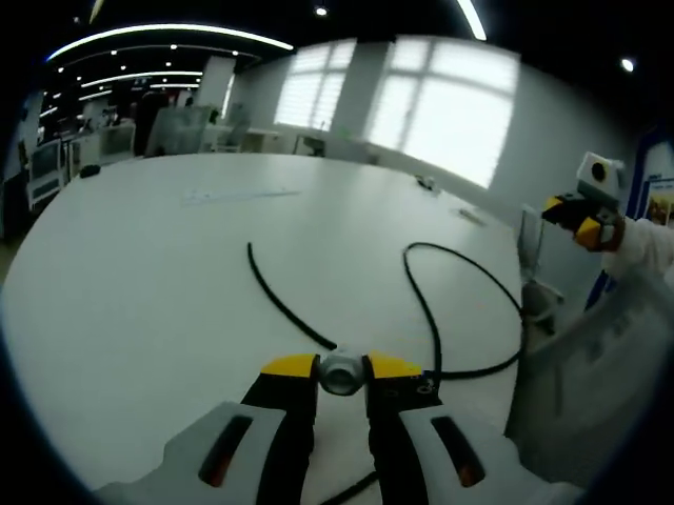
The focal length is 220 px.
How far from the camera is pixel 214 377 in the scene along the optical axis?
0.420ft

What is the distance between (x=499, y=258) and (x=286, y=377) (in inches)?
27.77

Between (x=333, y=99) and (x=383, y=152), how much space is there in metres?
1.249

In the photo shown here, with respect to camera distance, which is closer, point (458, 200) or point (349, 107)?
point (458, 200)

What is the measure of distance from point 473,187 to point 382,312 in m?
2.266

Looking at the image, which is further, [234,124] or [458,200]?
[234,124]

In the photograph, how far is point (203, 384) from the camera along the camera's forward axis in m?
0.119

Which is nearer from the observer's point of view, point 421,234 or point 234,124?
point 421,234

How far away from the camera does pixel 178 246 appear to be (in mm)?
241

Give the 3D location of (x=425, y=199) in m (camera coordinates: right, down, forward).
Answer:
(0.417, -0.264, 1.007)

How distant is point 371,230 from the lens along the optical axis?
45.2 cm

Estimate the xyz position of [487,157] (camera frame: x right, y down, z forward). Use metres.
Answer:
(1.483, -0.974, 1.743)

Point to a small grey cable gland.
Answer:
(340, 372)

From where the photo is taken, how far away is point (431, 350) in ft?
0.680

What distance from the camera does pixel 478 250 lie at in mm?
557

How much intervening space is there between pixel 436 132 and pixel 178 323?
8.608ft

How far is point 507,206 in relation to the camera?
1.726m

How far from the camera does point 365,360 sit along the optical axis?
10.1 centimetres
